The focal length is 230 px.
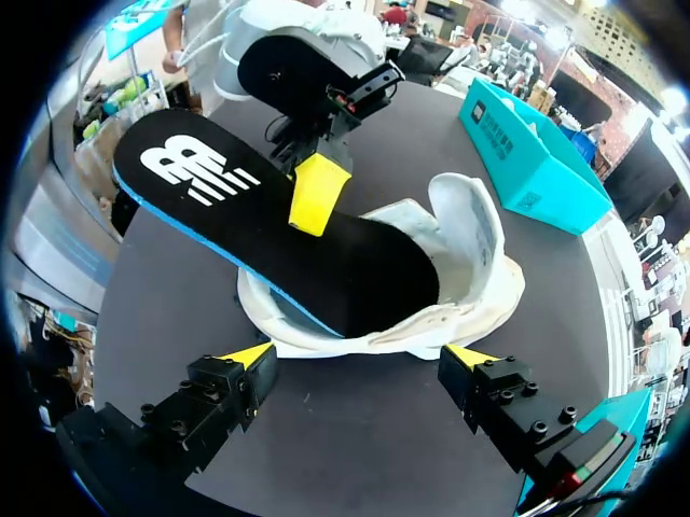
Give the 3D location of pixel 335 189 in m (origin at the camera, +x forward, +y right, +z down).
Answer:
(0.120, -0.013, -0.042)

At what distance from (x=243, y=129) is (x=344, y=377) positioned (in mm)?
461

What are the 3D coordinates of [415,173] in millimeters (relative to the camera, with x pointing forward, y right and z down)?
(339, 90, -147)

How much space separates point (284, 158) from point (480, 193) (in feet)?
0.53

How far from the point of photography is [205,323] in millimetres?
198

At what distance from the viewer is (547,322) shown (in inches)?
10.00

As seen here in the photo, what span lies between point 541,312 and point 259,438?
402 mm

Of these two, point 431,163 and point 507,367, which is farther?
point 431,163

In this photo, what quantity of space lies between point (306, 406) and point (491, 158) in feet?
1.66

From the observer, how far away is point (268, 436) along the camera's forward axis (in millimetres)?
160

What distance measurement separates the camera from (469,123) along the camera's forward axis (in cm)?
43.7

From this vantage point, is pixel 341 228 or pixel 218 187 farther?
pixel 341 228

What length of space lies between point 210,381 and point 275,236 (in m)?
0.07

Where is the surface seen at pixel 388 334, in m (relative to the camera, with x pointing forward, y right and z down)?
(0.132, 0.017, 0.042)

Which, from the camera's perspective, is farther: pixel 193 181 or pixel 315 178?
pixel 315 178

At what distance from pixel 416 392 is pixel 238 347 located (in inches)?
7.32

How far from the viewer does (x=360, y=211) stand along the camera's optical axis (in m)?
0.29

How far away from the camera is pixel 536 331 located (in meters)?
0.25

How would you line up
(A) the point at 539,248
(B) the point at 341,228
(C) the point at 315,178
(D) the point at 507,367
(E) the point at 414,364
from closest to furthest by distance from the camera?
(D) the point at 507,367 < (C) the point at 315,178 < (B) the point at 341,228 < (E) the point at 414,364 < (A) the point at 539,248

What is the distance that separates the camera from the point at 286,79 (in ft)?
0.38

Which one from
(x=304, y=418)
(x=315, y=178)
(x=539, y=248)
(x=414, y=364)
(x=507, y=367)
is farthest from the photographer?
(x=539, y=248)

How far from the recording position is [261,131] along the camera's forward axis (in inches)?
13.72

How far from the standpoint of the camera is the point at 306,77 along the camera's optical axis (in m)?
0.12
